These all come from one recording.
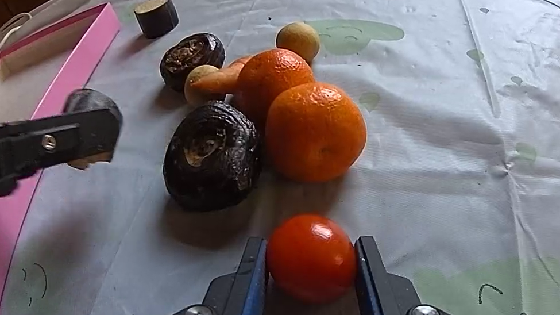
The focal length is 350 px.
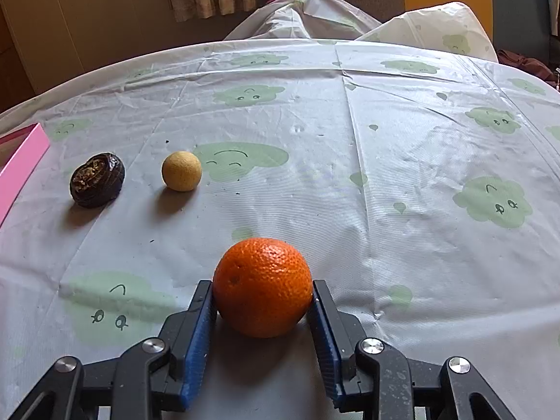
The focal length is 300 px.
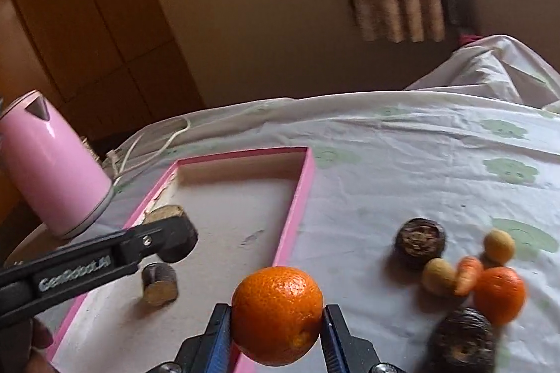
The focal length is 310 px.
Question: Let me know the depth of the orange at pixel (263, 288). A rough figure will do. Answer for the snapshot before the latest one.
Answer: 98 mm.

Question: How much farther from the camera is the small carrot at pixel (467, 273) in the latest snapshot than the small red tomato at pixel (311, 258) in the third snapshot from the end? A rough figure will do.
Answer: 69 mm.

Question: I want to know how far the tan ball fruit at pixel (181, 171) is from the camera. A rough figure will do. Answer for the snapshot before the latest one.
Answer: 174 mm.

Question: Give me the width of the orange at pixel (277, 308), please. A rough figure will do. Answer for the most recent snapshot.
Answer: 36 mm.

